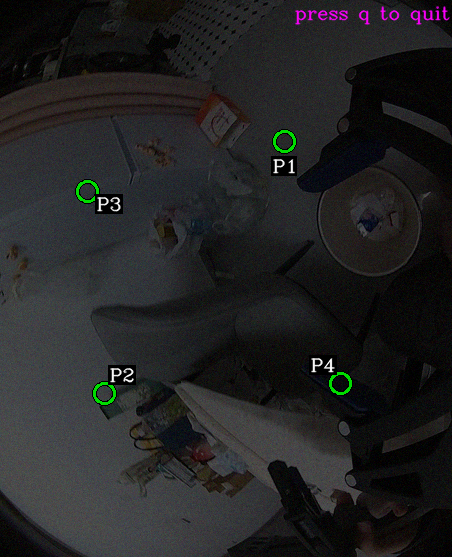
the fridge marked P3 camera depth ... 55cm
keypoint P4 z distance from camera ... 8cm
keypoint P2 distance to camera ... 80cm
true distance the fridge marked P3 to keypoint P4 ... 81cm
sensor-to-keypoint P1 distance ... 79cm
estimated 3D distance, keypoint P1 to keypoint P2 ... 148cm
